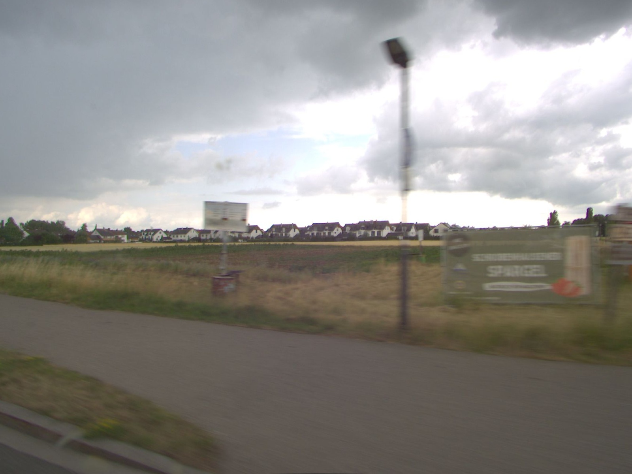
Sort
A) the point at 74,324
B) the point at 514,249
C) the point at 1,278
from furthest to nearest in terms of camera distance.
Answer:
the point at 1,278 > the point at 514,249 > the point at 74,324

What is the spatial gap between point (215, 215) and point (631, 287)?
1296 centimetres

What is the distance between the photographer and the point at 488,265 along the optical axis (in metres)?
9.56

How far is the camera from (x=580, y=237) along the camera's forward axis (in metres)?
9.15

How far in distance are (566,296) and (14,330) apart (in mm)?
11386

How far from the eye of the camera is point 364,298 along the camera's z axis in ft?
38.3

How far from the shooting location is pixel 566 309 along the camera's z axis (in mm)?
8992

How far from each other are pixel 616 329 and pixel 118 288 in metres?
10.8

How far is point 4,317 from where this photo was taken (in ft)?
26.1

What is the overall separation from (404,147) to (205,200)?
597cm

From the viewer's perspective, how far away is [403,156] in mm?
5496

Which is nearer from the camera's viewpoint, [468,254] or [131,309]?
[131,309]

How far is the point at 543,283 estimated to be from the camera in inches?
364

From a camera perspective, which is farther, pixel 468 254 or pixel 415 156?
pixel 468 254

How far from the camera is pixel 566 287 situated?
9141 millimetres

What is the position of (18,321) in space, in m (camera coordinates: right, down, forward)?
(-5.76, 1.57, 7.49)

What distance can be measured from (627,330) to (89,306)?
10656 millimetres

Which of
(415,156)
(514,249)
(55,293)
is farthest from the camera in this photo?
(55,293)

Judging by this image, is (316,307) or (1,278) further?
(1,278)

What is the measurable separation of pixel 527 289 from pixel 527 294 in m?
0.13

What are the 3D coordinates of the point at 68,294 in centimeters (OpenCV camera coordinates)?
(-705, 156, 1104)

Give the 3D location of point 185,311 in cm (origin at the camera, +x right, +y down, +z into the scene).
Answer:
(-278, 154, 828)

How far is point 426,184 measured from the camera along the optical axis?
593cm
